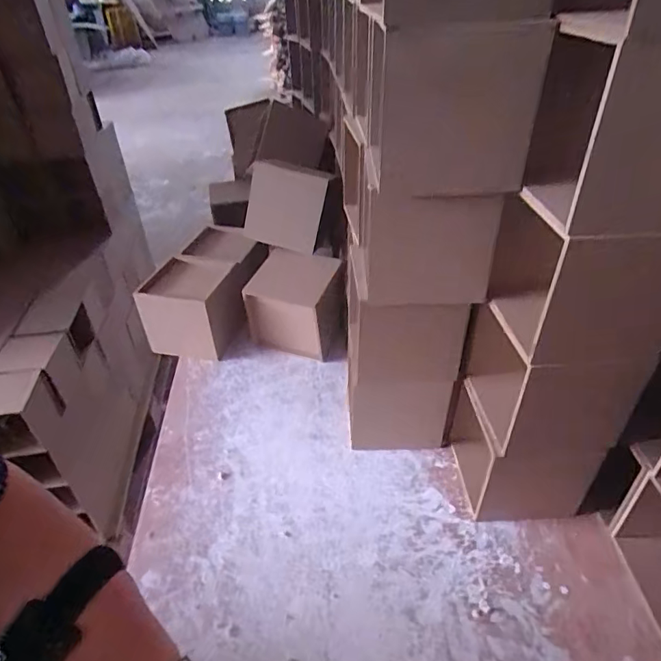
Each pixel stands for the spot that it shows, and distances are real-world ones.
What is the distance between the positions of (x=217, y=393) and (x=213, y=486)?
0.154 m

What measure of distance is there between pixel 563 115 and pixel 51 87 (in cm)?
132.7

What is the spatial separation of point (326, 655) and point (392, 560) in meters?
0.108

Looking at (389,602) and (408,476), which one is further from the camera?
(408,476)

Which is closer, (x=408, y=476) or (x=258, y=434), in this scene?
(x=408, y=476)

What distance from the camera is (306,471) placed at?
57.7 cm

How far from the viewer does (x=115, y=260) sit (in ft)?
5.556

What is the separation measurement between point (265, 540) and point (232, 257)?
0.443 metres

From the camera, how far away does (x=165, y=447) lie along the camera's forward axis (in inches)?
24.20

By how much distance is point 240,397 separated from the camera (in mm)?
676

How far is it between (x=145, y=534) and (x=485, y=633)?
34.5 cm

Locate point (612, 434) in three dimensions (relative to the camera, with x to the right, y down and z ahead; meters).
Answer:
(0.263, 0.097, 0.460)

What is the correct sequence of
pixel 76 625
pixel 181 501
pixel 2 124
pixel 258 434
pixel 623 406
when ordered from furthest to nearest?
pixel 2 124, pixel 258 434, pixel 181 501, pixel 623 406, pixel 76 625

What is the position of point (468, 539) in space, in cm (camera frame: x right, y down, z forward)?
(14.2, 21.5, 50.6)

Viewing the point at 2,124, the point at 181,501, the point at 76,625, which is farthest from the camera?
the point at 2,124

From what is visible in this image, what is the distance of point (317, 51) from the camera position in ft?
3.540

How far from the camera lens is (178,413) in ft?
2.164

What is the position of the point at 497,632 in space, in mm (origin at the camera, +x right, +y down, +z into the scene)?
(148, 269, 438)

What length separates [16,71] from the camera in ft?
4.042

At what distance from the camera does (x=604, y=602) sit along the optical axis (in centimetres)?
45.8

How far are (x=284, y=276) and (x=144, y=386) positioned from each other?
1190 mm

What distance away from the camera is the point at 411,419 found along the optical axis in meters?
0.590

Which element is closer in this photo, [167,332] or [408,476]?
[408,476]
